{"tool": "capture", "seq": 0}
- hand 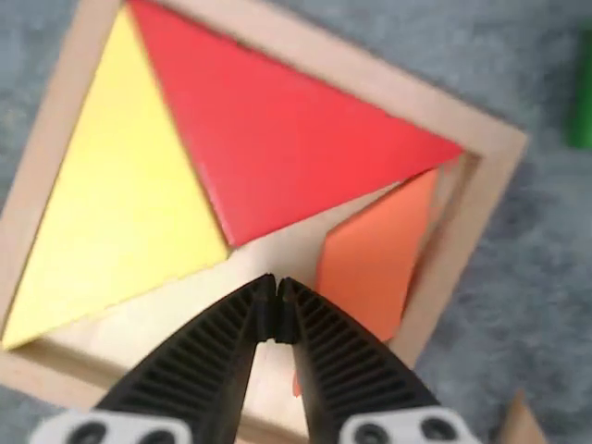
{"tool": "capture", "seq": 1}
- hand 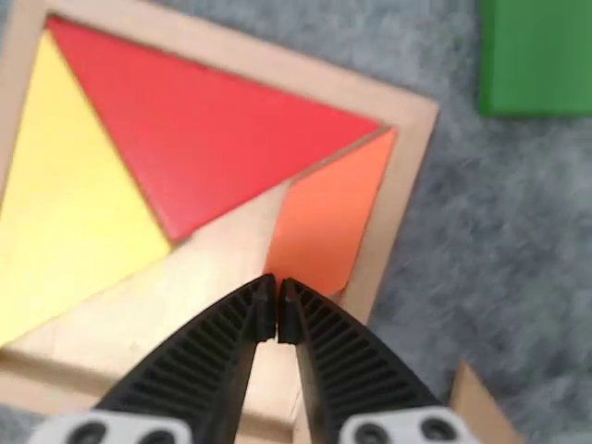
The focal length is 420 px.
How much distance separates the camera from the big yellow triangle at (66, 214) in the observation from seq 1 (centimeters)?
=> ~12 centimeters
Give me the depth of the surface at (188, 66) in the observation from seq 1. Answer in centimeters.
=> ~12 centimeters
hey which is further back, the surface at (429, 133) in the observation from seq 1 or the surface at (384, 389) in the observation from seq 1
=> The surface at (429, 133) in the observation from seq 1
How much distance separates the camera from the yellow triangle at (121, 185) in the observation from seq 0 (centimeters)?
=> ~11 centimeters
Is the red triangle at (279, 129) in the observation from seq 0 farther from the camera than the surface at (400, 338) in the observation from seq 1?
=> Nope
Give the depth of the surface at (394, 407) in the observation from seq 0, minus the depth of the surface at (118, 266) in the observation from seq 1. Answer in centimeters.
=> -4 centimeters
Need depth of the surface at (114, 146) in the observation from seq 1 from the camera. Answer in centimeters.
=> ~12 centimeters
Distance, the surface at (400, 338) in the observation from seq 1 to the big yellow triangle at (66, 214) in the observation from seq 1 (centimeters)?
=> ~11 centimeters
